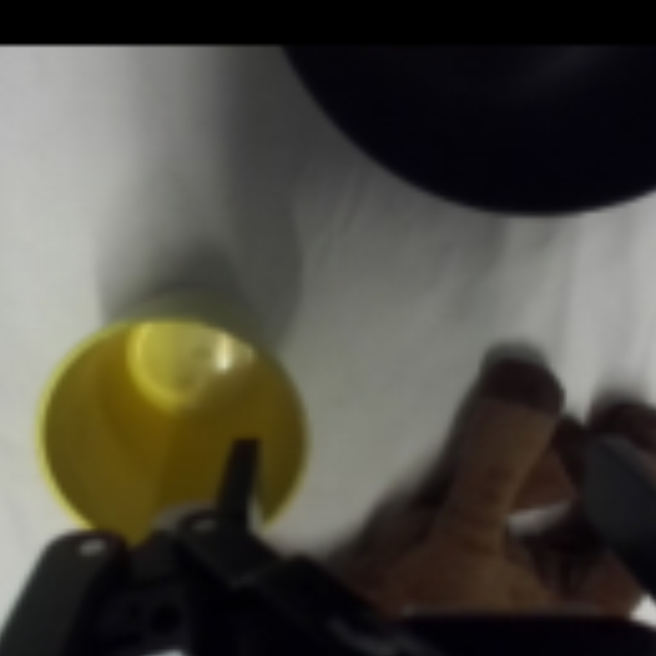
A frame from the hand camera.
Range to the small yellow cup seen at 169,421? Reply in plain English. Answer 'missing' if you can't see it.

The z-distance from the camera to the small yellow cup seen at 169,421 is 245mm.

